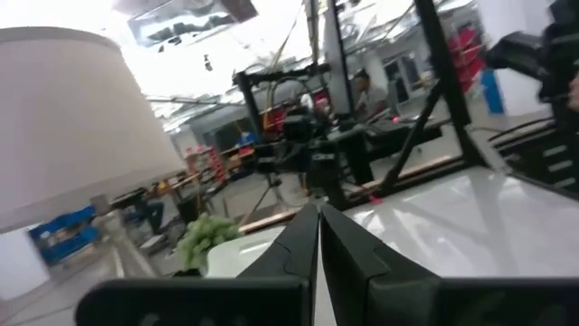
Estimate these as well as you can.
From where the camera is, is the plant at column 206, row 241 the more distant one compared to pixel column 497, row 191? Yes
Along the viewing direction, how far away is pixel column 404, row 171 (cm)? 72.1 cm
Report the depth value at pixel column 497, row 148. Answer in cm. 67.5 cm
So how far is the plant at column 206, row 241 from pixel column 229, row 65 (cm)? 402.5 cm
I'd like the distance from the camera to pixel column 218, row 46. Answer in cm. 416.9 cm
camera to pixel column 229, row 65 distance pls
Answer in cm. 422.9 cm
